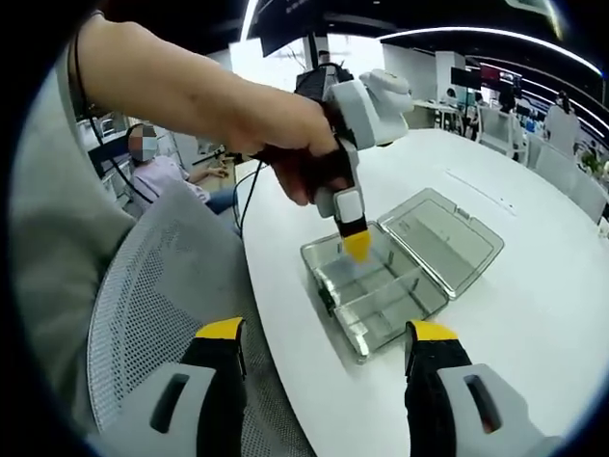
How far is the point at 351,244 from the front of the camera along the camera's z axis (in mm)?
209

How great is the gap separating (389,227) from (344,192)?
0.150m

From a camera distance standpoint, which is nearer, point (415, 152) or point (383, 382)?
point (383, 382)

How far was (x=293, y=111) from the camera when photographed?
5.47 inches

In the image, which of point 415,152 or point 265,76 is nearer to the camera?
point 415,152

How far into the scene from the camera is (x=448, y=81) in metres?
2.816

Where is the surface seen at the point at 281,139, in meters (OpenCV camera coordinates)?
(-0.019, -0.070, 0.150)

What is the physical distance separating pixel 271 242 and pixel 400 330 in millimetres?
256

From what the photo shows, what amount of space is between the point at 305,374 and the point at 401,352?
0.108 meters

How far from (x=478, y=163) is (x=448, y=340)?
2.663 feet

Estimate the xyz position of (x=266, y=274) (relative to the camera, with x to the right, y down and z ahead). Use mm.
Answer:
(-59, 70, 304)

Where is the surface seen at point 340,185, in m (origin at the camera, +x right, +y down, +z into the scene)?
(0.031, -0.037, 0.171)

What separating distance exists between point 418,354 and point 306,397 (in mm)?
158

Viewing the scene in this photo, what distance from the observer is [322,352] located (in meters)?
0.197

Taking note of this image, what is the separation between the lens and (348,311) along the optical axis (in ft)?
0.644

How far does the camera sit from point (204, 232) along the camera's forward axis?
0.302m

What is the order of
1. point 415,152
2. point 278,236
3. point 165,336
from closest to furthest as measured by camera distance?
point 165,336
point 278,236
point 415,152

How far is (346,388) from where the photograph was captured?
0.519 feet

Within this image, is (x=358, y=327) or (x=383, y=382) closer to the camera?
(x=383, y=382)

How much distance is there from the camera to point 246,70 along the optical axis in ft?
8.972

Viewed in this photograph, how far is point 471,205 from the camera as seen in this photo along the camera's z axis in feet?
1.137

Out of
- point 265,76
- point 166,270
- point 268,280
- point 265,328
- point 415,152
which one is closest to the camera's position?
point 166,270

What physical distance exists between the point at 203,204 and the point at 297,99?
0.865 feet
